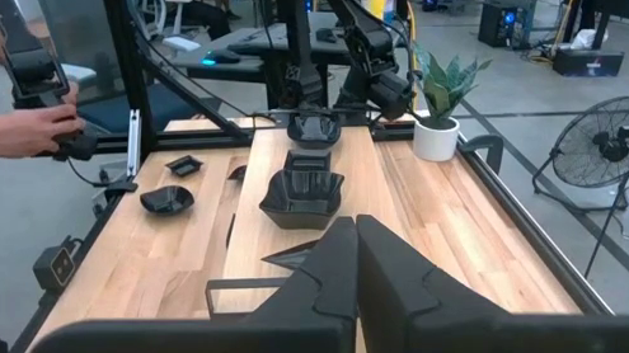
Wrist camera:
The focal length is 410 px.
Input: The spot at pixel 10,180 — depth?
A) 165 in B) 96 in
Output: B
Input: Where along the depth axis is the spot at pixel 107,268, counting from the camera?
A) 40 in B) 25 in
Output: B
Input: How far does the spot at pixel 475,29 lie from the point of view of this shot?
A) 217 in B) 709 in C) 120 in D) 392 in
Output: A
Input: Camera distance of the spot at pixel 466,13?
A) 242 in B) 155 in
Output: A
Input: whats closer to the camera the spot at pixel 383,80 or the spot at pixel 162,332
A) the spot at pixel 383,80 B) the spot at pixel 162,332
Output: B
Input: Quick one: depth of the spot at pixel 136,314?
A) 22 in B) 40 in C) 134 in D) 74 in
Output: A
